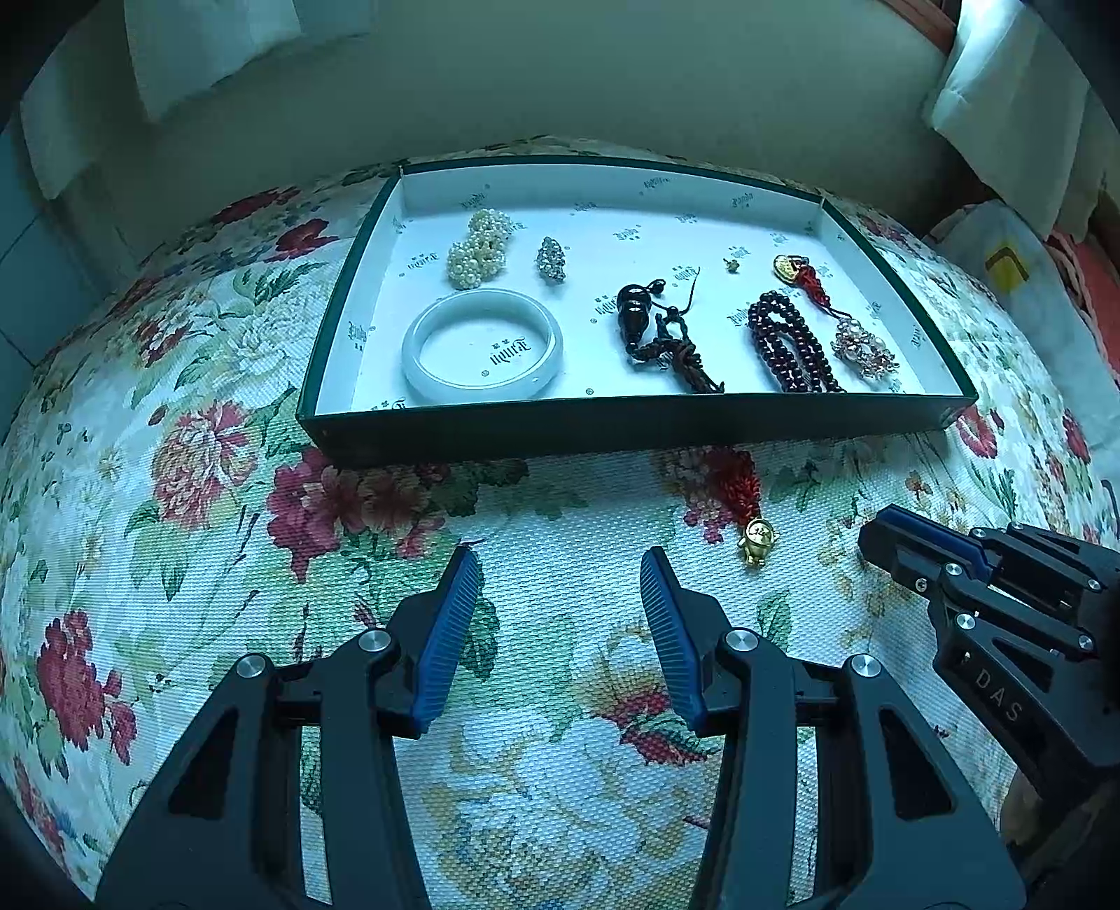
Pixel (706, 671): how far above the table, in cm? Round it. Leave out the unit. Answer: 6
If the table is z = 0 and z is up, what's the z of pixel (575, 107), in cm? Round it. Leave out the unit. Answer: 2
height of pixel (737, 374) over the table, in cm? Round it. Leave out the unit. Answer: 0
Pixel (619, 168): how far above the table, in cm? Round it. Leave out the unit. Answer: 3
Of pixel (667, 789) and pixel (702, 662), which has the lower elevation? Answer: pixel (667, 789)
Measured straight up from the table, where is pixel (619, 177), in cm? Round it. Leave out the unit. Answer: 2
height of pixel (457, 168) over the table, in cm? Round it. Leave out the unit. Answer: 3
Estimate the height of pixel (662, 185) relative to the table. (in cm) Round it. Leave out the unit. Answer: 2
